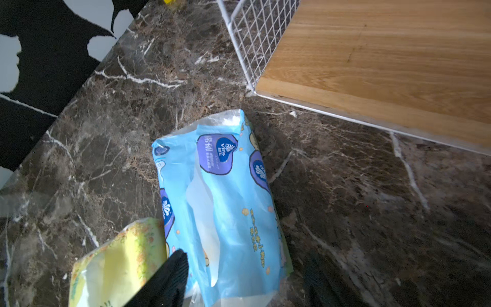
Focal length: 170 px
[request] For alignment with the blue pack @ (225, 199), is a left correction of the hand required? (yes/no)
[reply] yes
